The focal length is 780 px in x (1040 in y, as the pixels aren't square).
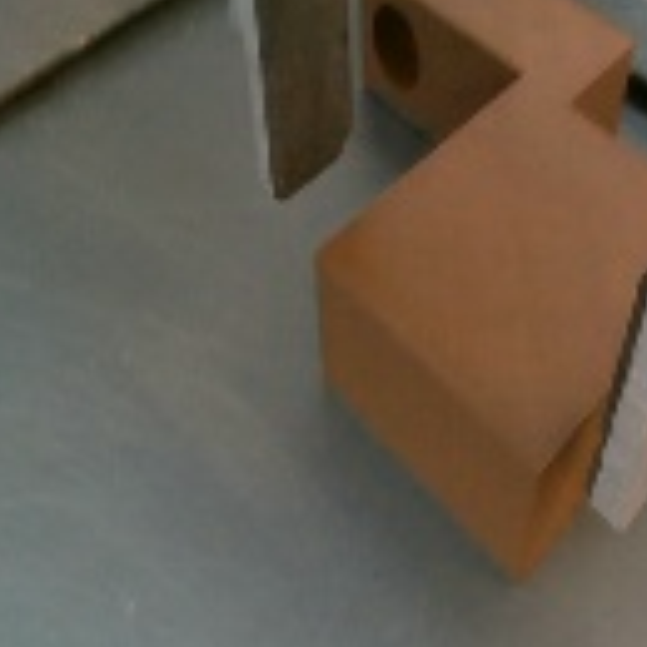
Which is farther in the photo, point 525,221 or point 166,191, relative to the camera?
point 166,191

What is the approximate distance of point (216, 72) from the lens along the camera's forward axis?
0.256 m

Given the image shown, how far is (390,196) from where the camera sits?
0.173 m

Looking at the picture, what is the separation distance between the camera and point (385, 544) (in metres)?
0.161

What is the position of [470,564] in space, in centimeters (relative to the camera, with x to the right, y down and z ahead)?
(3.1, 3.8, 15.7)

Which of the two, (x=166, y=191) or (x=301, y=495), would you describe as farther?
(x=166, y=191)

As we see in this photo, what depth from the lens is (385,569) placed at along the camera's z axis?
15.8cm

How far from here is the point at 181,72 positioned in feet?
0.843

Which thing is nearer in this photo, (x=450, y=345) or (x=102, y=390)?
(x=450, y=345)

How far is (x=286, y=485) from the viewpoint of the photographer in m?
0.171

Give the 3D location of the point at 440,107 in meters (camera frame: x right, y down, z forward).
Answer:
(0.034, -0.045, 0.225)

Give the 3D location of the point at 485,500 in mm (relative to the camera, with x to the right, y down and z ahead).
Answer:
(32, 26, 151)

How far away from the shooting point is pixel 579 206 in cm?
16.9

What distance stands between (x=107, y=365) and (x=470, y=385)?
0.093 meters

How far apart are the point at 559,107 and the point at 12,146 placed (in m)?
0.155

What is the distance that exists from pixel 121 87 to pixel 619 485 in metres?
0.184

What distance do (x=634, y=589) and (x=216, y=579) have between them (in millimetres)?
86

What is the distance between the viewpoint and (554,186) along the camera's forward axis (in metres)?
0.172

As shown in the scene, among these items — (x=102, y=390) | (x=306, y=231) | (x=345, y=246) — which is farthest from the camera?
(x=306, y=231)

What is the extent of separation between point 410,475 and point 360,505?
0.012m

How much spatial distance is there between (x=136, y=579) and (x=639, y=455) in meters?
0.100

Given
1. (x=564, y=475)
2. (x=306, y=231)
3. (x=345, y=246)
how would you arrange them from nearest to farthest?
(x=564, y=475)
(x=345, y=246)
(x=306, y=231)

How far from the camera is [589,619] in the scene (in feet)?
0.488
